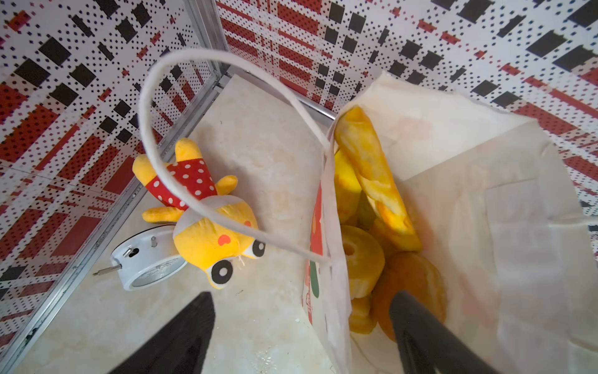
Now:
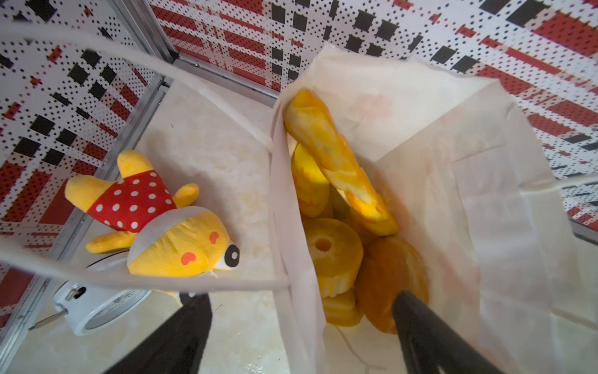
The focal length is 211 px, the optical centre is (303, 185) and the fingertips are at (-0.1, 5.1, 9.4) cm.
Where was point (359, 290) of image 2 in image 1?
[376, 299]
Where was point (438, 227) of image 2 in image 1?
[463, 250]
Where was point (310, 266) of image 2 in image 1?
[343, 257]
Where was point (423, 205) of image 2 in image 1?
[449, 227]
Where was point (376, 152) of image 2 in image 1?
[407, 171]
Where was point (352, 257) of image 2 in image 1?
[374, 264]
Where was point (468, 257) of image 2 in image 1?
[490, 282]
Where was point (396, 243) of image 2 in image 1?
[418, 260]
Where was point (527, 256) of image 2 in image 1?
[550, 286]
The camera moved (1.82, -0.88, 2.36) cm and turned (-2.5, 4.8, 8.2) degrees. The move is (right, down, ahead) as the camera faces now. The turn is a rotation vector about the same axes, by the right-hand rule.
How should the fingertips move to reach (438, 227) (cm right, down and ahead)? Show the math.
Match in image 1: (463, 250)
Lens distortion: small, but non-square pixels can throw off triangulation
Depth ≈ 19.8 cm
Right of the camera ≈ 12.8 cm
Down from the camera ≈ 3.7 cm
From the fingertips = (right, down, depth) - fingertips = (12.8, 3.7, 19.8) - (-0.1, 5.1, 9.4) = (12.9, -1.4, 10.4) cm
Is that point where the fingertips would close? no
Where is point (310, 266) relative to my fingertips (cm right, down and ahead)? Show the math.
Match in image 1: (343, 257)
Lens distortion: small
Without the rotation = (343, 257) rotated by (2.5, -4.8, -8.2) degrees = (333, 241)
Shift in y = 241 - 266 = -25 px
Pixels from centre = 241 - 185 = 56 px
Depth = (focal length × move down - pixels from centre × move ahead) / shift = (211 × (-0.88) - 56 × 2.36) / (-25) = (-185.68 - 132.16) / (-25) = -317.84 / (-25) = 12.7 cm
Right of the camera ≈ 0.5 cm
Down from the camera ≈ 4.6 cm
From the fingertips = (right, down, depth) - fingertips = (0.5, 4.6, 12.7) - (-0.1, 5.1, 9.4) = (0.6, -0.5, 3.3) cm
Is that point where the fingertips would close? no
